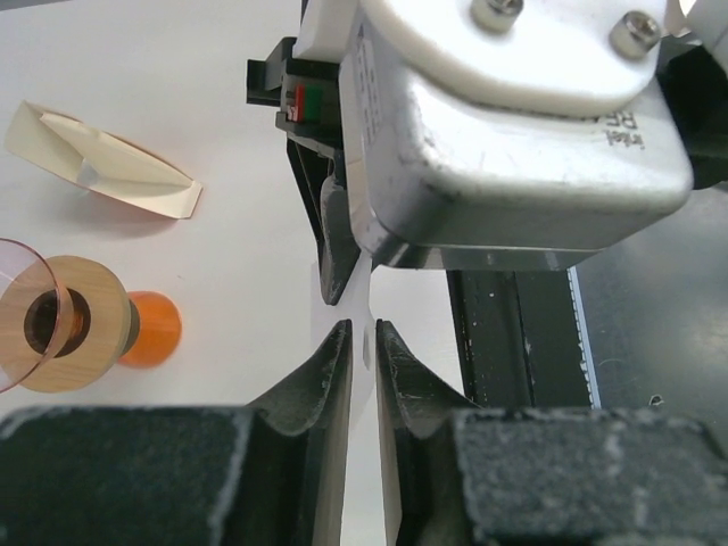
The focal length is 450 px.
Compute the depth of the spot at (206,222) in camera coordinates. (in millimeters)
539 millimetres.
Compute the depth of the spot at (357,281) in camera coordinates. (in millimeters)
198 millimetres.
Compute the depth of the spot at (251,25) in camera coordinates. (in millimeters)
583 millimetres.
